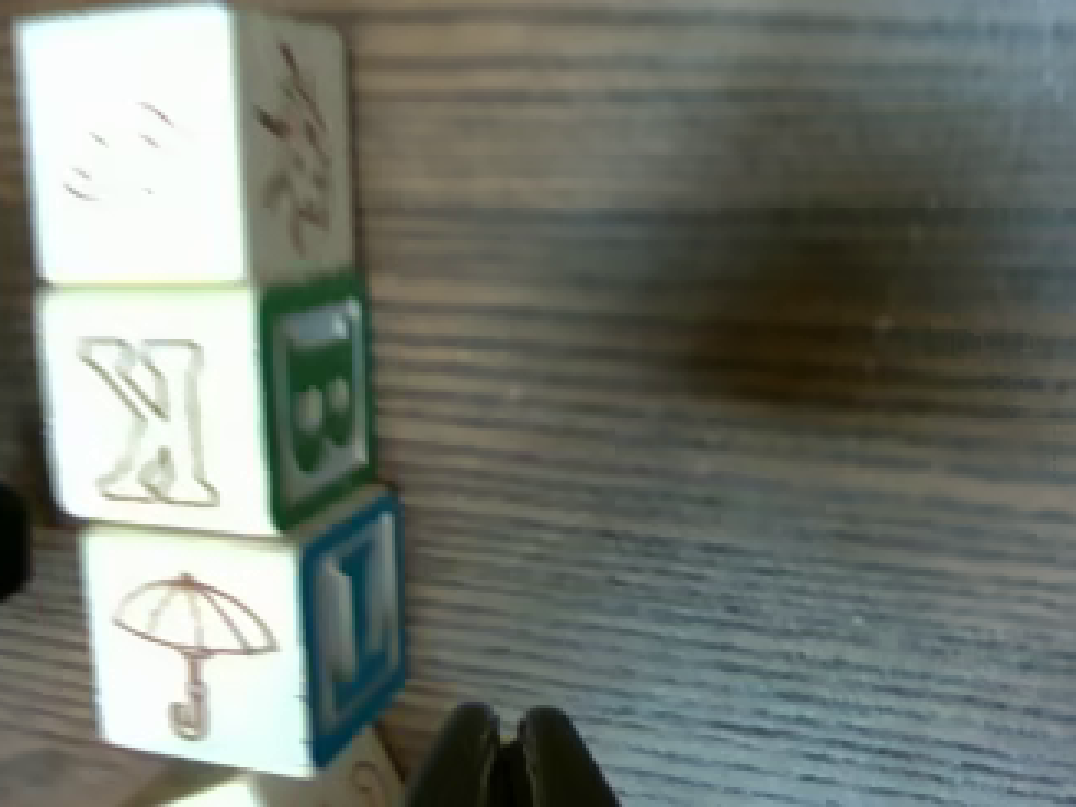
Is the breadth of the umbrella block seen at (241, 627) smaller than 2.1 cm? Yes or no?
No.

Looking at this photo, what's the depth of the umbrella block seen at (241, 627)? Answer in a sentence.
The camera is 12.7 cm from the umbrella block seen at (241, 627).

